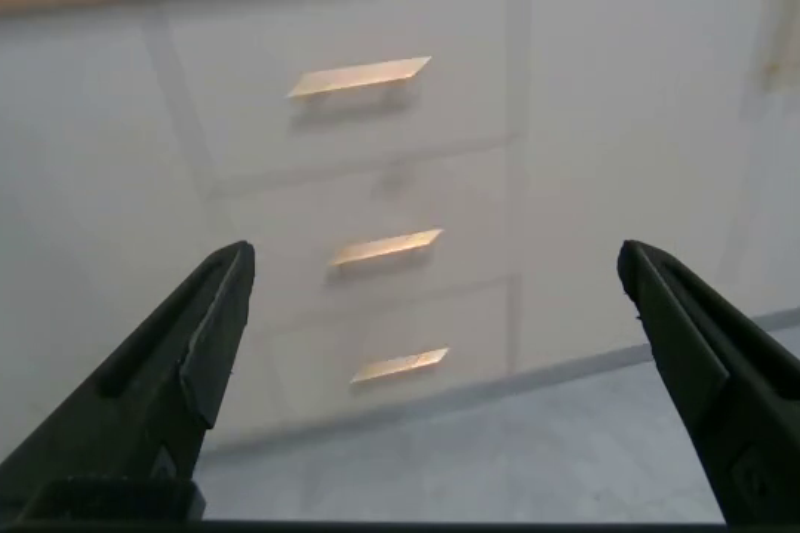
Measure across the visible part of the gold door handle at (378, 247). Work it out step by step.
Real span ~ 15.1 cm
Opposite edges: (334, 257), (437, 236)
Apparent span = sqrt((437 - 334)**2 + (257 - 236)**2) = 105 px
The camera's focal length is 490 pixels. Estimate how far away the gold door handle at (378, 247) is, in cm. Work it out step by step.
Depth = focal length * real span / apparent span = 490 * 15.1 / 105 = 70.5 cm
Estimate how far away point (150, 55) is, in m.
0.503
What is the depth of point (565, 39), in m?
0.595
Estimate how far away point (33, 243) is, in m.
0.578
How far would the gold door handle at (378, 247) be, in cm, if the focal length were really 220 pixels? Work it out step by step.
Depth = focal length * real span / apparent span = 220 * 15.1 / 105 = 31.6 cm
